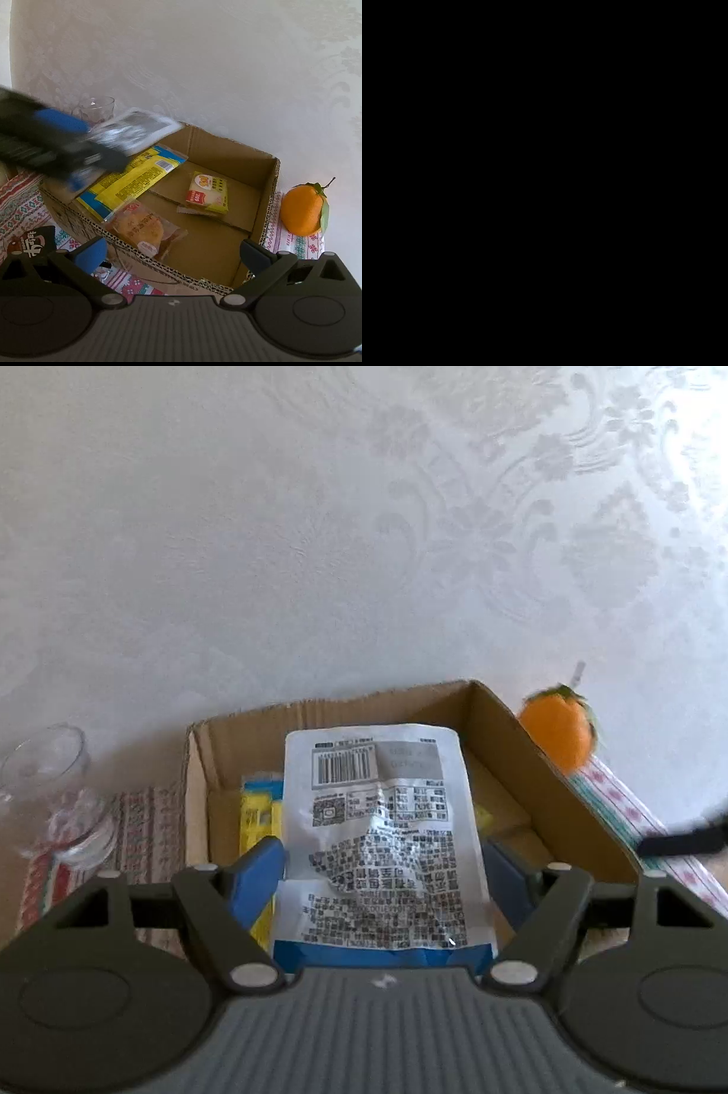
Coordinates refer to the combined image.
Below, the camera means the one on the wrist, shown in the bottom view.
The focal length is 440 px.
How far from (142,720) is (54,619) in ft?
0.376

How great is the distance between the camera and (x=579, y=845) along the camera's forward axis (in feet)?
0.888

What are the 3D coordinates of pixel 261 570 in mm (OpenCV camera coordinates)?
(-77, -118, 308)

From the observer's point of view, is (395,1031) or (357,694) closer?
(395,1031)

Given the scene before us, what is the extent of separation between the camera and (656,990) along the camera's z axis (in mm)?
46

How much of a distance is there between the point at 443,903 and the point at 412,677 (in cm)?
28.3

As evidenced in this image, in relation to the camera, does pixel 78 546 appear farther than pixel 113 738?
No

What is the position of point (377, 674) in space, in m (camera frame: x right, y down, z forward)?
(0.012, -0.048, 0.385)

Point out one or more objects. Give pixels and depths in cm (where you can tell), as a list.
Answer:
- open cardboard box [561,793]: 28.6 cm
- wallpapered wall [330,521]: 30.3 cm
- glass [52,793]

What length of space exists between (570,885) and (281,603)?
0.294 m

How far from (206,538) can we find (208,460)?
0.058 metres

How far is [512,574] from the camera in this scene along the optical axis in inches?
14.53

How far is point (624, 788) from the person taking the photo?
0.383 m

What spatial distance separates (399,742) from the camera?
0.611 feet

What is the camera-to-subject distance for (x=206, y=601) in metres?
0.307

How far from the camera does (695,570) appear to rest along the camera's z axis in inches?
17.03

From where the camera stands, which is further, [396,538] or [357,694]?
[357,694]

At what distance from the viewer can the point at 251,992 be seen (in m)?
0.056
